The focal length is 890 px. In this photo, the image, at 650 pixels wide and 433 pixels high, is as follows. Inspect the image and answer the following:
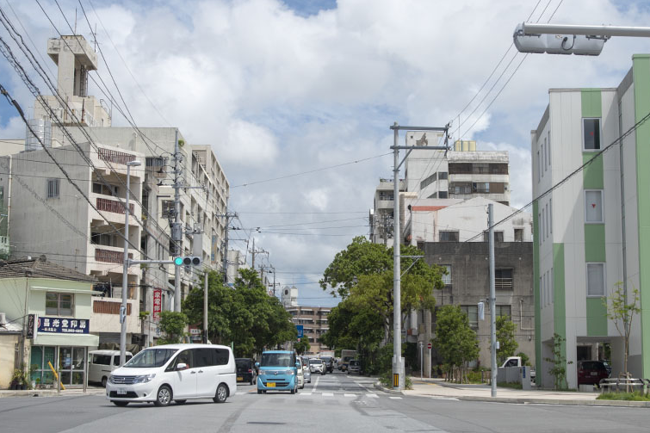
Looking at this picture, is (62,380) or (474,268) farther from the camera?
(474,268)

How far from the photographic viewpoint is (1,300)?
156 ft

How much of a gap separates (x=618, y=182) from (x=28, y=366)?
30649mm

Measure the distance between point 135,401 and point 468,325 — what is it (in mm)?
36960

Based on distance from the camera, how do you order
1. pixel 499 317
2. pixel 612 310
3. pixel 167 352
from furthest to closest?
pixel 499 317 → pixel 612 310 → pixel 167 352

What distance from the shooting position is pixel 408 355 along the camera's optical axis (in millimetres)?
77275

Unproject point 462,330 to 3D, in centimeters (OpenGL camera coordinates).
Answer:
(890, -734, -5748)

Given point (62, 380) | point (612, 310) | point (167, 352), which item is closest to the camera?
point (167, 352)

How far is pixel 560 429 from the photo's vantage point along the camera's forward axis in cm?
1967

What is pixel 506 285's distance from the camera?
7355cm

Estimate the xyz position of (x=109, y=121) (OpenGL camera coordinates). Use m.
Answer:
(-18.92, 8.32, -78.27)

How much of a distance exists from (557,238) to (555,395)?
8559mm

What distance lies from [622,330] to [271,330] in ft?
128

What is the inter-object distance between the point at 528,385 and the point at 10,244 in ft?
115

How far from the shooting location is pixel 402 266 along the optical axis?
2822 inches

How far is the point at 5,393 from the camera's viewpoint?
125ft

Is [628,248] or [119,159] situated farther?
[119,159]

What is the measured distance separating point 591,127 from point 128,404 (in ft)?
86.6

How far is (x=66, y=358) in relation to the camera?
47.8m

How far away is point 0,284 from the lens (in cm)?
4748

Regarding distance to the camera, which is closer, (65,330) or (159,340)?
(65,330)

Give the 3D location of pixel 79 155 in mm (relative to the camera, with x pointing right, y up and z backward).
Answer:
(-15778, 3928, -57257)

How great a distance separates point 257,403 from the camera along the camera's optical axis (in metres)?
28.5
